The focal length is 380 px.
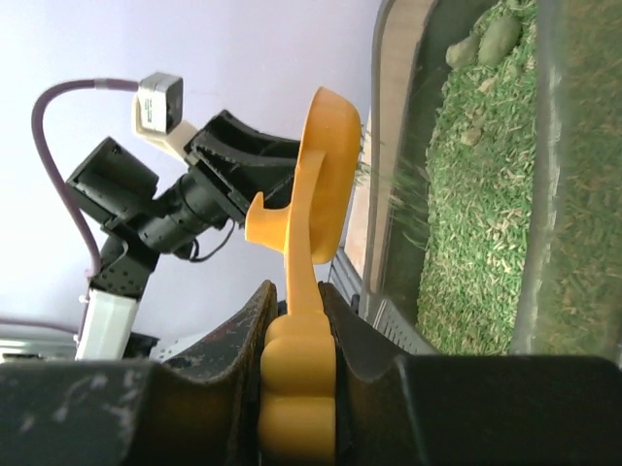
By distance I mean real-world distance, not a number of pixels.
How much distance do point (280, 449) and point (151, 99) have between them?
1.010 feet

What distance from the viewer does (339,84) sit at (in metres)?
0.74

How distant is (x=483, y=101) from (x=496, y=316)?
17.3cm

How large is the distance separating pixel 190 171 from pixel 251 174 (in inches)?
2.12

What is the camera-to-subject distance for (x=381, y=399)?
0.03 metres

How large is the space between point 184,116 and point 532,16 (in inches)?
23.99

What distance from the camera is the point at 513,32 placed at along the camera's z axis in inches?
11.20

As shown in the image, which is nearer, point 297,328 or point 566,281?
point 297,328

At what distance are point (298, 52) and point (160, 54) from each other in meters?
0.25

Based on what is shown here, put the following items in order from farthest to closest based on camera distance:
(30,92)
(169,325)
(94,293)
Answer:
(169,325), (30,92), (94,293)

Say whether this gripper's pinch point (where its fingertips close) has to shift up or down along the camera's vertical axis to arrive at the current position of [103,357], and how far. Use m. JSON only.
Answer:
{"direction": "down", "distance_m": 0.142}

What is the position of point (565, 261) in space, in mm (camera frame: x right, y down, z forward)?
(95, 9, 140)

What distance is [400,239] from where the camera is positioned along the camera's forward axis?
381 mm

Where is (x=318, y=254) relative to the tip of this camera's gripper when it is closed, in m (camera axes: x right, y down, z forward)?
(0.008, -0.011, 0.047)

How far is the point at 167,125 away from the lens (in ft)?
1.05

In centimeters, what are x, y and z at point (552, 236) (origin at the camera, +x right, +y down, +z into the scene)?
(9.0, 0.0, 14.1)

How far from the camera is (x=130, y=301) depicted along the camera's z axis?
443 millimetres

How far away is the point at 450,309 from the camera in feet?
1.07

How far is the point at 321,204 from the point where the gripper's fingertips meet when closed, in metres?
0.06

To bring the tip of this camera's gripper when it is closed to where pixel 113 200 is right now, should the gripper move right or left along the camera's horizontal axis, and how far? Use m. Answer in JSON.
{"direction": "left", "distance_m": 0.183}

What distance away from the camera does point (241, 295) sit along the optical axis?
0.87 meters

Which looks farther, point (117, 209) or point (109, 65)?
point (109, 65)

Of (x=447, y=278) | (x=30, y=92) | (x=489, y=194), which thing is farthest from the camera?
(x=30, y=92)

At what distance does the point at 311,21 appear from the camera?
0.70m

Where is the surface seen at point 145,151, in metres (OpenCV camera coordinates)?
(-0.317, -0.162, 0.726)

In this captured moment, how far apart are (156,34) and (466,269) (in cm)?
67.4
